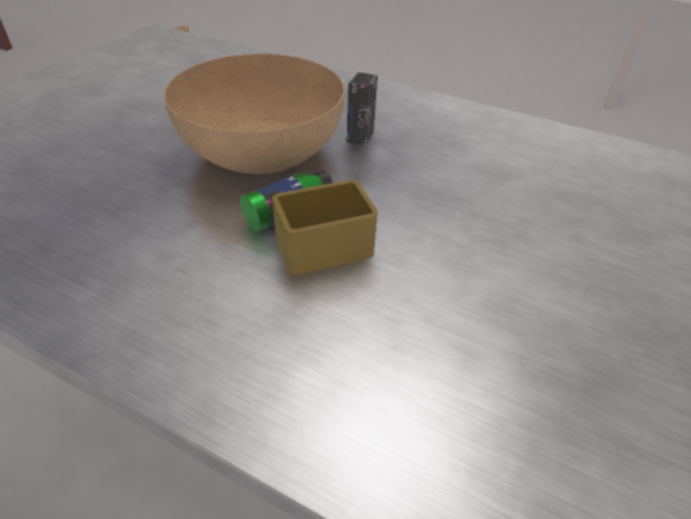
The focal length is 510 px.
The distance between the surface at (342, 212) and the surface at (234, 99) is 29.7 cm.
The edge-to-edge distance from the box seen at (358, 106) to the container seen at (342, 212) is 17.3 cm.
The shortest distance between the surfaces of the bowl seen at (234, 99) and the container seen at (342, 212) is 7.7 cm.
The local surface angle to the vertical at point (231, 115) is 46°.
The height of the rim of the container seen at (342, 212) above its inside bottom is 5.2 cm.
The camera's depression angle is 43°.
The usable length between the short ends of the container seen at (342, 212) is 8.7 cm.
